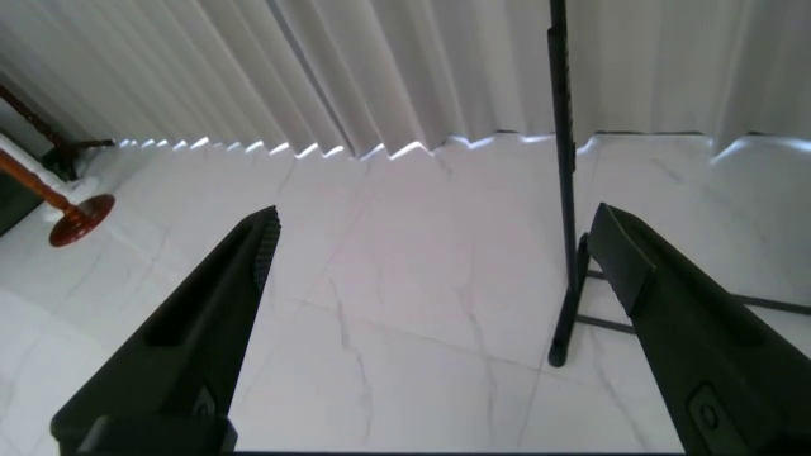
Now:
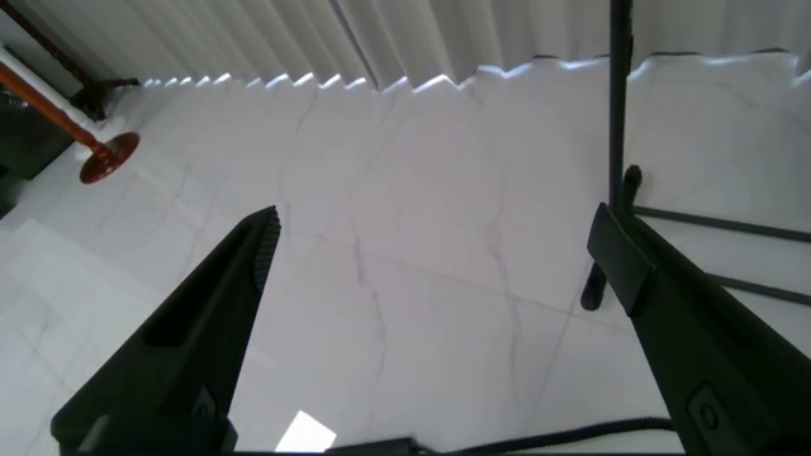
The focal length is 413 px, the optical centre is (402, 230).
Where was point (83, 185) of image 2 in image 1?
[52, 248]
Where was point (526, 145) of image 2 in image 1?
[492, 212]
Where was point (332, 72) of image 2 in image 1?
[309, 142]
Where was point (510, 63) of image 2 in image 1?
[474, 137]
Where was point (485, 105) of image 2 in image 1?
[454, 175]
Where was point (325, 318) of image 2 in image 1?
[310, 383]
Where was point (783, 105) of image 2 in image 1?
[704, 180]
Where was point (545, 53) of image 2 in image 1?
[506, 129]
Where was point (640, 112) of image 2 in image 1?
[589, 183]
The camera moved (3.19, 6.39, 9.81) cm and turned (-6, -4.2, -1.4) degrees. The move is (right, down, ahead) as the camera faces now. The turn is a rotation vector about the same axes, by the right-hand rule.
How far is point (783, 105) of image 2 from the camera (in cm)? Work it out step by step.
Same point in image 1: (704, 180)
Lens distortion: small
With the camera's turn undone = (704, 180) rotated by (6, 4.2, 1.4) degrees = (761, 139)
Shift in y = 139 - 105 = 34 px
Pixels from centre = 139 - 230 = -91 px
Depth = (focal length * move down - pixels from centre * move ahead) / shift = (413 * 6.39 - (-91) * 9.81) / 34 = (2639.07 - (-892.71)) / 34 = 3531.78 / 34 = 103.9 cm
